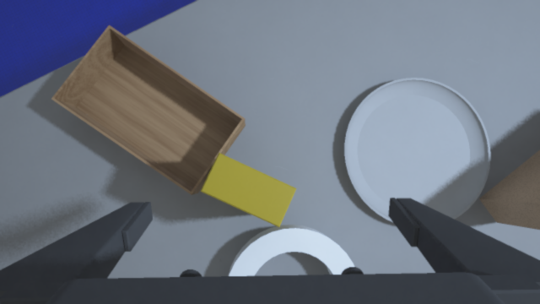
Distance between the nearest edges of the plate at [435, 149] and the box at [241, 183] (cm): 6.0
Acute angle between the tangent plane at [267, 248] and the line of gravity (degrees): 90
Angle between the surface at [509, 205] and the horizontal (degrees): 90
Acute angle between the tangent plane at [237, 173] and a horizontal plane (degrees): 0
